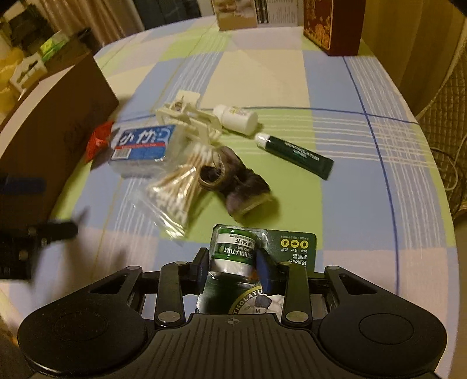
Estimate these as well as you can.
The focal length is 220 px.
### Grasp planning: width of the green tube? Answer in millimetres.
19 millimetres.

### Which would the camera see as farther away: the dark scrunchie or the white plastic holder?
The white plastic holder.

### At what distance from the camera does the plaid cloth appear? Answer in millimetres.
196 millimetres.

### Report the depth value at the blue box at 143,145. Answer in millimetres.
221 millimetres.

